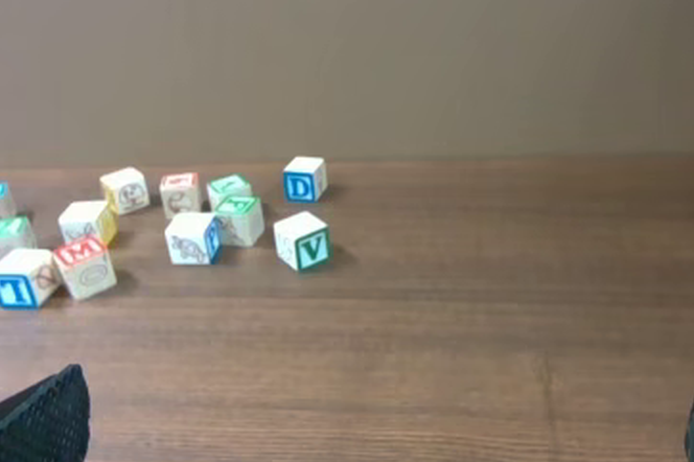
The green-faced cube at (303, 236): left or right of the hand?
Left.
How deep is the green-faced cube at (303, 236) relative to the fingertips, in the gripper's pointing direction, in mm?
321 mm.
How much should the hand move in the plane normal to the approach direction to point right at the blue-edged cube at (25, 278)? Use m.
0.251 m to the left, 0.168 m down.
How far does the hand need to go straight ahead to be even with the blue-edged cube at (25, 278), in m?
0.283 m.
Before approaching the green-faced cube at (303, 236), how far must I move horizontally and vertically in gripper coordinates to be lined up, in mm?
64 mm to the left, 155 mm down.
